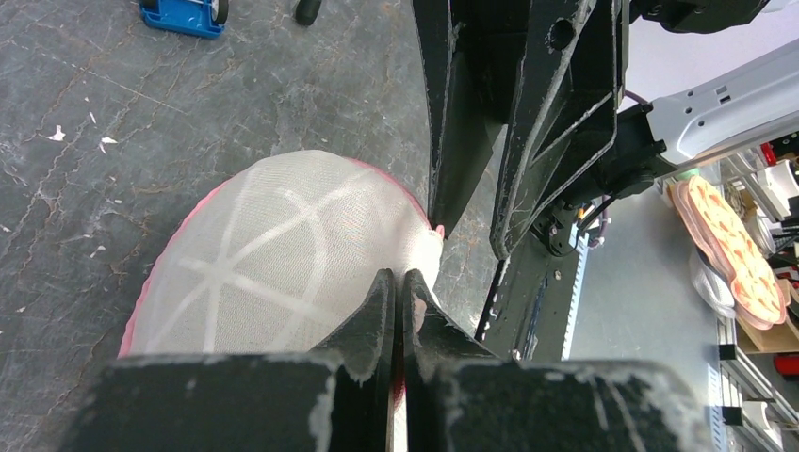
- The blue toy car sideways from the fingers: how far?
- Left: 0.158 metres
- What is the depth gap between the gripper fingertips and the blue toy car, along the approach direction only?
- About 0.242 metres
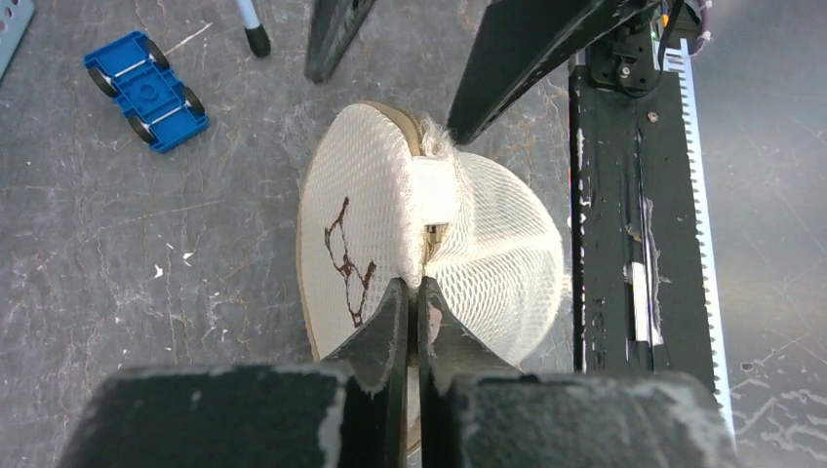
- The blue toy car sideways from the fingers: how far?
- Left: 0.247 metres
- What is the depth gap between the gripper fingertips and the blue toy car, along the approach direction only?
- About 0.262 metres
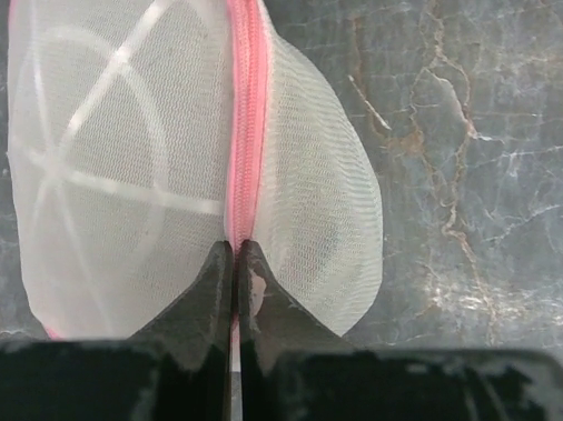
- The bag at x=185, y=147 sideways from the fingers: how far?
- Left: 0.016 metres
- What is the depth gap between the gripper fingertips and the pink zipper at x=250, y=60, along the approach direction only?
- About 0.037 metres
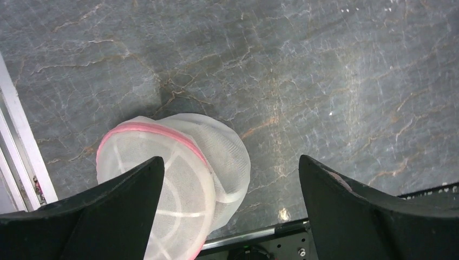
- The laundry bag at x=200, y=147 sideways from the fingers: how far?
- Left: 0.032 metres
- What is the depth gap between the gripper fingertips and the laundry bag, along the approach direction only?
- About 0.062 metres
